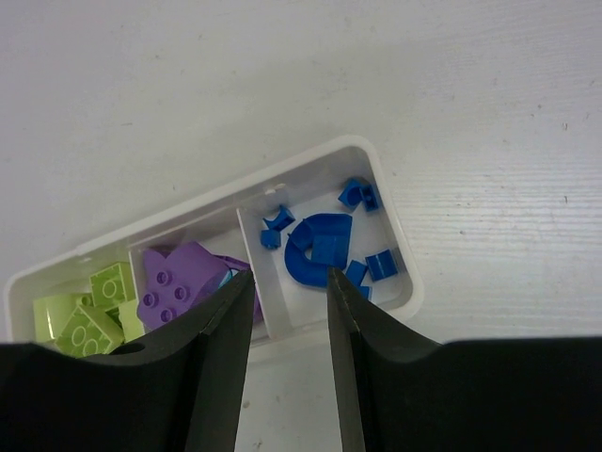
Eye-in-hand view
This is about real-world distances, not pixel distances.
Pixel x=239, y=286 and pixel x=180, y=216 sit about twelve centimetres from each other.
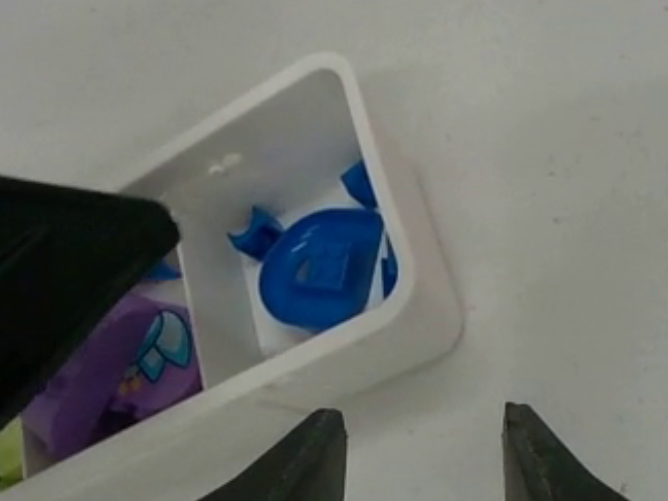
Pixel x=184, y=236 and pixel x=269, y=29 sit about twelve centimetres from each other.
